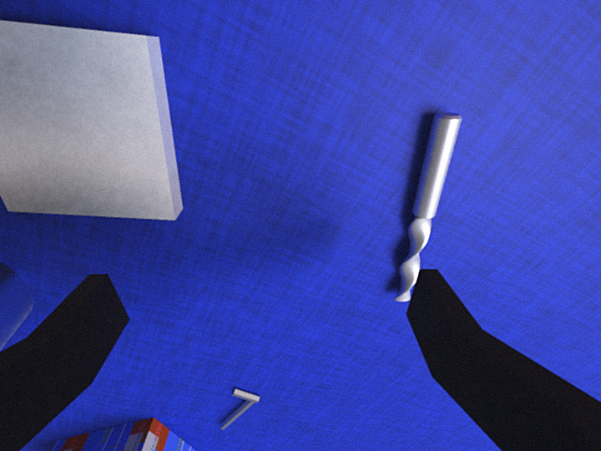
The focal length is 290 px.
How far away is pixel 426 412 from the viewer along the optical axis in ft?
0.750

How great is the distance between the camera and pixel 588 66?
10.2 cm

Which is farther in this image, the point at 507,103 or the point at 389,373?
the point at 389,373

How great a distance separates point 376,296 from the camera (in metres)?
0.158

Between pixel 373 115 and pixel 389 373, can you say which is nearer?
pixel 373 115

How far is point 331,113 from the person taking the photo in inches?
4.19

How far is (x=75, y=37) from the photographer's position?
83 mm

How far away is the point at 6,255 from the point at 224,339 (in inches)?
4.42

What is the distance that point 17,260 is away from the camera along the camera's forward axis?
0.135m

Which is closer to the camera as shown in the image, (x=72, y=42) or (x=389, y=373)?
(x=72, y=42)

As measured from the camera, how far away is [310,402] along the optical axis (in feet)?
0.696

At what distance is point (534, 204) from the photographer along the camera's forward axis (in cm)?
13.1

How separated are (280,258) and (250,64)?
83 millimetres

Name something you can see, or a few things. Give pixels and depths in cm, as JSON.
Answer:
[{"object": "hex key", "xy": [242, 407], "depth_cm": 20.5}, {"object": "tile", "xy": [85, 124], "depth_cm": 9.5}]

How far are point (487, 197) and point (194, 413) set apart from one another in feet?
0.786

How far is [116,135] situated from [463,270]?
0.546ft

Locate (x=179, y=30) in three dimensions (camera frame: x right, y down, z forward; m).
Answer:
(-0.039, -0.062, 0.091)

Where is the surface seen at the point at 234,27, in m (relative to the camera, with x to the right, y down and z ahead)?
(-0.021, -0.063, 0.092)
